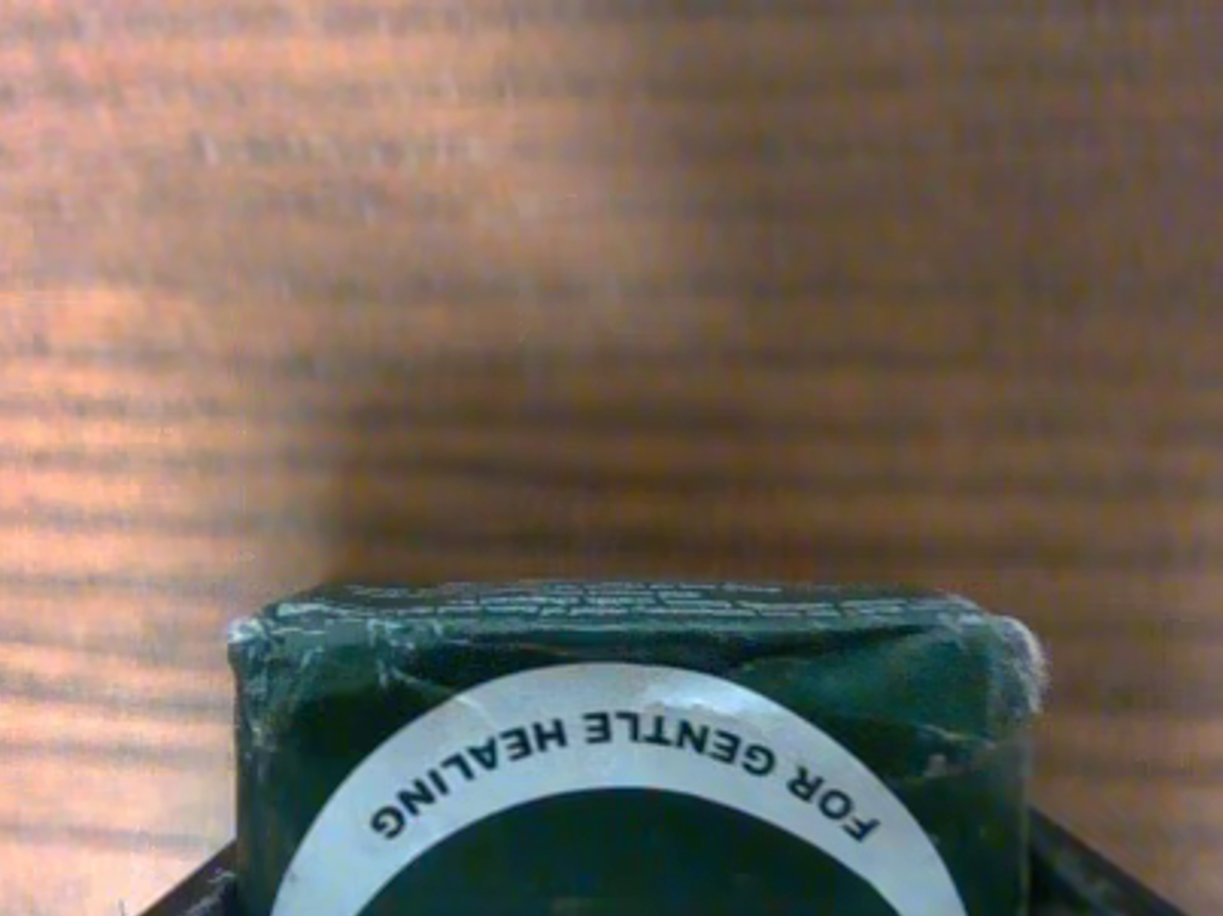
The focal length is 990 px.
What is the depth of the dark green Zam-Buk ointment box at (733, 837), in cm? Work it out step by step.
True span ≈ 6.0 cm
Opposite edges: (241, 837), (1024, 837)
Span in the image = 1024 - 241 = 783 px
Distance = focal length × true span / span in the image = 990 × 6.0 / 783 = 7.6 cm
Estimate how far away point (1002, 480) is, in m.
0.097
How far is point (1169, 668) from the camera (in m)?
0.097
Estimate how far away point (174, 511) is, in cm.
10.2
